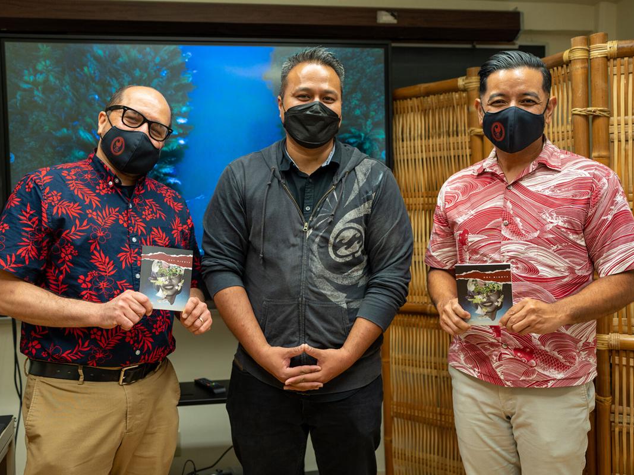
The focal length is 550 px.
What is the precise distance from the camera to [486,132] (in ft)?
5.68

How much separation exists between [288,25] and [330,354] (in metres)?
2.01

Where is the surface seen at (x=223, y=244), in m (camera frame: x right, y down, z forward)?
(-0.29, 0.02, 1.69)

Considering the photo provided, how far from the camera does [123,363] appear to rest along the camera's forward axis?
1.63 meters

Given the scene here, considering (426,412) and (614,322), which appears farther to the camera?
(426,412)

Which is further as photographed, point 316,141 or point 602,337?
point 602,337

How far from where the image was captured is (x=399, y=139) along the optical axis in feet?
9.67

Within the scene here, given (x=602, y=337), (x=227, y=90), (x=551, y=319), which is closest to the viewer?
(x=551, y=319)

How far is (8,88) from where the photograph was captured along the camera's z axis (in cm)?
256

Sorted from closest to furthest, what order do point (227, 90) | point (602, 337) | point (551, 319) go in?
point (551, 319) → point (602, 337) → point (227, 90)

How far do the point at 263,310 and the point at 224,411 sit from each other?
174cm

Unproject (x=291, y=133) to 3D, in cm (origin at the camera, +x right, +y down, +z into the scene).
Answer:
(-8, -32, 170)

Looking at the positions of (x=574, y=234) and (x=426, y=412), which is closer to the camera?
(x=574, y=234)

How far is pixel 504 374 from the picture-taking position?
1.65 m

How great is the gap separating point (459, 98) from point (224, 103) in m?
1.18

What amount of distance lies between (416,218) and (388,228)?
122 cm

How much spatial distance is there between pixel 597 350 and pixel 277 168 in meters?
1.54

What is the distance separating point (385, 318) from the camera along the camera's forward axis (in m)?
1.63

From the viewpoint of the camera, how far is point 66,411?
1579mm

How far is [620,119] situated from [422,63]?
50.6 inches

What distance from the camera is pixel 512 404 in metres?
1.66

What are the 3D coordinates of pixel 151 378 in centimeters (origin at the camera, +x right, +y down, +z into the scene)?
(-53, 45, 173)

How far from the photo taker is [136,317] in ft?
4.92
